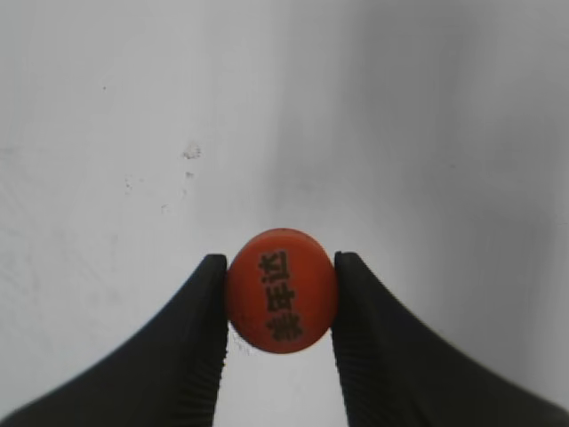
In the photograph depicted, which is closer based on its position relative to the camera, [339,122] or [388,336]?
[388,336]

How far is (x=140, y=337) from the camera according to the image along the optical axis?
7.9cm

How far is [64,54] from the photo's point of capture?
185 mm

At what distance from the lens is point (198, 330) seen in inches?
3.23

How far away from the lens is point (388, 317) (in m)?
0.09

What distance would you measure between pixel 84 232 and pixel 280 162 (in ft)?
0.30

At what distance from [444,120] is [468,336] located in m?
0.09

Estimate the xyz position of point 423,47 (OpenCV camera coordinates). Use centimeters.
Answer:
(5.1, -5.6, 16.4)

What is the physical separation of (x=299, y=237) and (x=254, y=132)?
0.263 ft

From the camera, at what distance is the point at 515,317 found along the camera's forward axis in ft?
0.56

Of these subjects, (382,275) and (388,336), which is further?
(382,275)

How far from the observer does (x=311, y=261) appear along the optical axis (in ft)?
0.34

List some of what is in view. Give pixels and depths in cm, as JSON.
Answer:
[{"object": "orange cap", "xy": [282, 290], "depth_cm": 10.1}, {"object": "white table", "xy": [134, 132], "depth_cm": 18.4}]

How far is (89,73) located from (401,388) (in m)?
0.17

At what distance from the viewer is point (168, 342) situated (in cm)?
7.8

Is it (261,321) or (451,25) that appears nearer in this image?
(261,321)

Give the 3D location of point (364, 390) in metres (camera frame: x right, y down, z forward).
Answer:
(0.015, 0.037, 0.084)

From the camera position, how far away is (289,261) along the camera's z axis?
10.3cm
